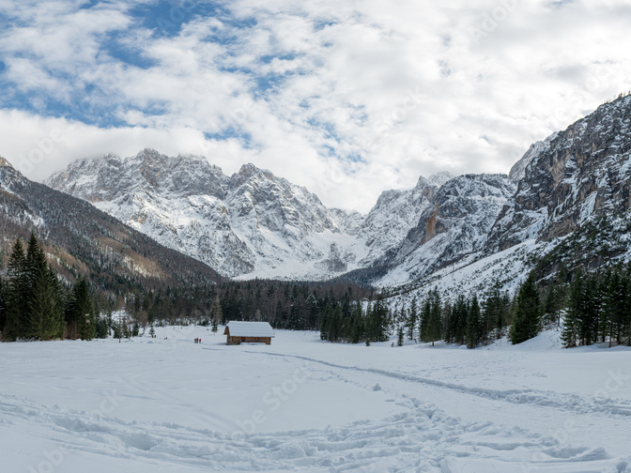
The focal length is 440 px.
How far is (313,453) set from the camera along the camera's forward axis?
31.9 feet

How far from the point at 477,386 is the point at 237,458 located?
41.5 ft

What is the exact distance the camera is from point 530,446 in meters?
10.00

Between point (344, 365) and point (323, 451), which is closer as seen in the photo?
point (323, 451)

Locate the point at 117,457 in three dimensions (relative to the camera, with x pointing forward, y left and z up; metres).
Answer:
(8.46, 3.87, -4.33)

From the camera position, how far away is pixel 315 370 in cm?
2808

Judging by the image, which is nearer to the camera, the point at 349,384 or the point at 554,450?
the point at 554,450

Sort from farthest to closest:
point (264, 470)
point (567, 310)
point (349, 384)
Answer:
point (567, 310)
point (349, 384)
point (264, 470)

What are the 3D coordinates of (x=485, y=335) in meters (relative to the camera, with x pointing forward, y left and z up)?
(74.65, -28.80, -16.77)

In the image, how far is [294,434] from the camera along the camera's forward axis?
1128 cm

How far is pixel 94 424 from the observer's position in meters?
10.7

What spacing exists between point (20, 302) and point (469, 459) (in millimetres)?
55522

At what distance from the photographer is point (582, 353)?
124ft

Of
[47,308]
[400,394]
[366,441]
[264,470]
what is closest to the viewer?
[264,470]

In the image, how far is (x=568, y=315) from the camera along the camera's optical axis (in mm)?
55845

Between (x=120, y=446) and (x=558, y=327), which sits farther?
(x=558, y=327)

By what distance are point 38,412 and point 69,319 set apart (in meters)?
60.4

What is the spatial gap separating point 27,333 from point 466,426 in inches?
2090

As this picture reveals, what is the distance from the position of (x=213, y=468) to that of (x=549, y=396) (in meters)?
12.3

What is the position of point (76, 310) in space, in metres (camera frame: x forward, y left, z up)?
(64.18, 35.46, -10.92)

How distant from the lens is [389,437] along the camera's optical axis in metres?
11.0

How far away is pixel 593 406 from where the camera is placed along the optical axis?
13.3 m

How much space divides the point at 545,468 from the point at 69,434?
10.1 m
